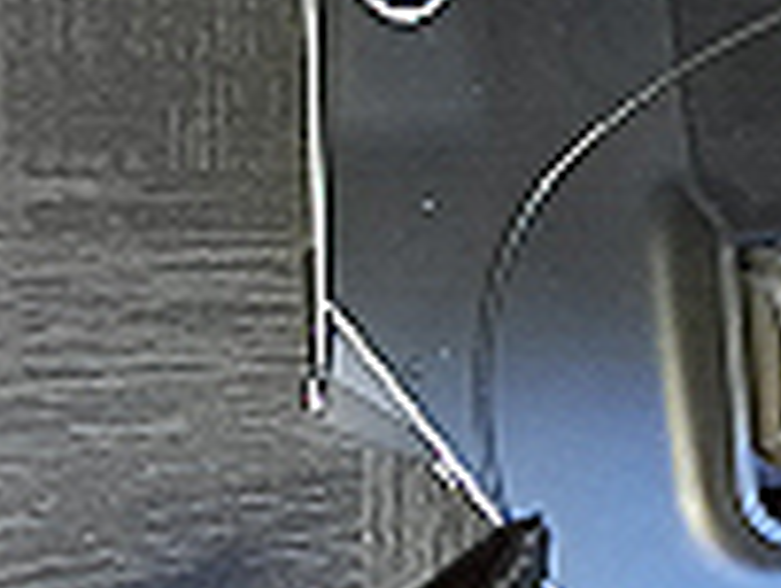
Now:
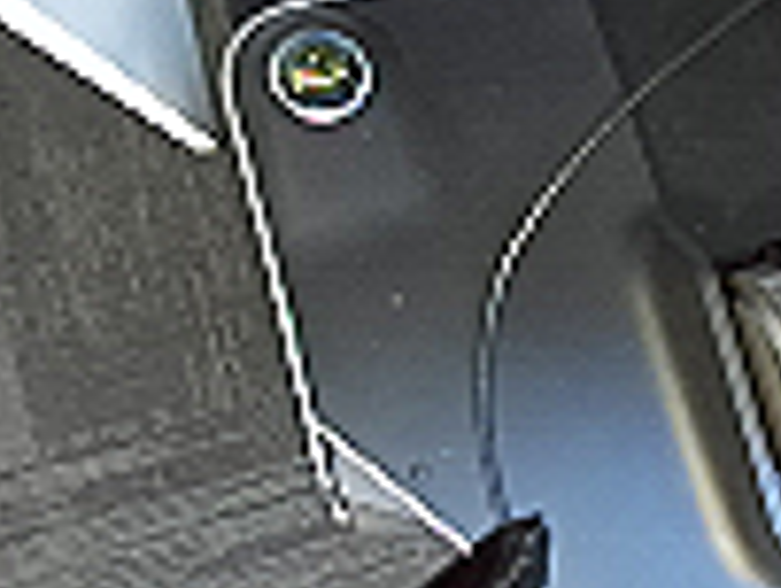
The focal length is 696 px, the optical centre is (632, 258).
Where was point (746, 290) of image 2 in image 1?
[762, 262]
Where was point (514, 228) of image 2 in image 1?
[552, 160]
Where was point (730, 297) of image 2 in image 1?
[743, 268]
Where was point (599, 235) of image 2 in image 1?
[629, 187]
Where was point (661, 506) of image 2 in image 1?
[636, 452]
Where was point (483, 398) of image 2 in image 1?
[490, 312]
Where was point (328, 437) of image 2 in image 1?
[335, 316]
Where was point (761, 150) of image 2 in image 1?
out of view
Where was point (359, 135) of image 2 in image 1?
[424, 40]
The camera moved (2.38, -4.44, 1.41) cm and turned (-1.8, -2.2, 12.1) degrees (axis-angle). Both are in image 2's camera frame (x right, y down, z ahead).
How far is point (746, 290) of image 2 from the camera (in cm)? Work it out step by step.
Match in image 1: (762, 262)
Lens distortion: small
With the camera's turn undone = (762, 262) rotated by (1.8, 2.2, -12.1) degrees = (785, 210)
Shift in y = 210 - 290 = -80 px
Pixels from centre = 210 - 258 = -48 px
Depth = (focal length * move down - pixels from centre * move ahead) / shift = (696 * (-4.44) - (-48) * 1.41) / (-80) = (-3090.24 - (-67.68)) / (-80) = -3022.56 / (-80) = 37.8 cm
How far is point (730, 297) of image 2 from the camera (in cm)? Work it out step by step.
Match in image 1: (743, 268)
Lens distortion: small
With the camera's turn undone = (743, 268) rotated by (1.8, 2.2, -12.1) degrees = (768, 220)
Shift in y = 220 - 297 = -77 px
Pixels from centre = 220 - 258 = -38 px
Depth = (focal length * move down - pixels from centre * move ahead) / shift = (696 * (-4.44) - (-38) * 1.41) / (-77) = (-3090.24 - (-53.58)) / (-77) = -3036.66 / (-77) = 39.4 cm
